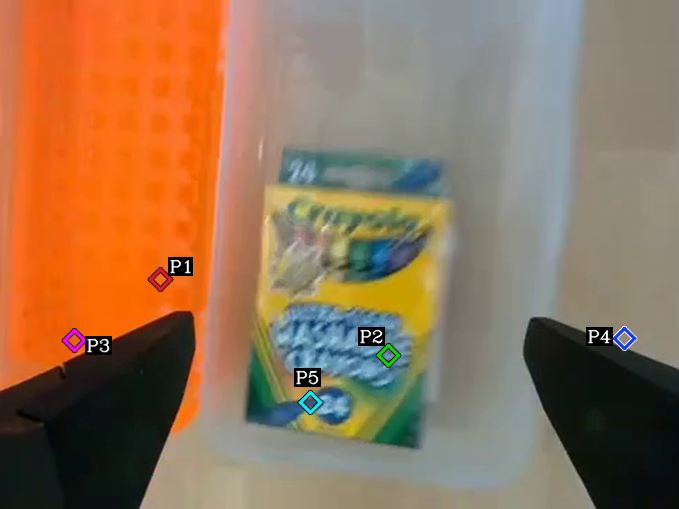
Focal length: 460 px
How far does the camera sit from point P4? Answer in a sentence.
I'd estimate 20.7 centimetres.

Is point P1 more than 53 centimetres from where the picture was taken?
No

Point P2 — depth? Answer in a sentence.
I'd say 17.5 centimetres.

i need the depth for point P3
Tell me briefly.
Close to 23.0 centimetres.

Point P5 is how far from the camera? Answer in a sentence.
It's 17.9 centimetres away.

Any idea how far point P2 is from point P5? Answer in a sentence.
It's about 3.6 centimetres.

